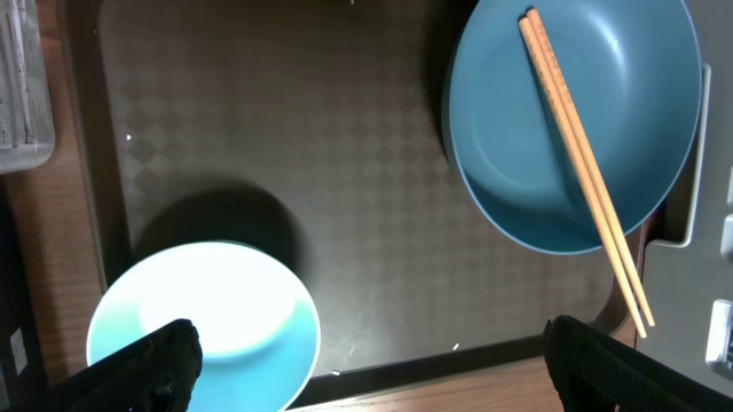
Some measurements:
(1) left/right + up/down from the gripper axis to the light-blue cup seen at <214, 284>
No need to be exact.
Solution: Left 4 inches, down 3 inches.
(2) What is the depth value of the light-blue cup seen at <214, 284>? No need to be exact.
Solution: 9 inches.
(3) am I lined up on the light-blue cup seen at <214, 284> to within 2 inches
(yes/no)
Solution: No.
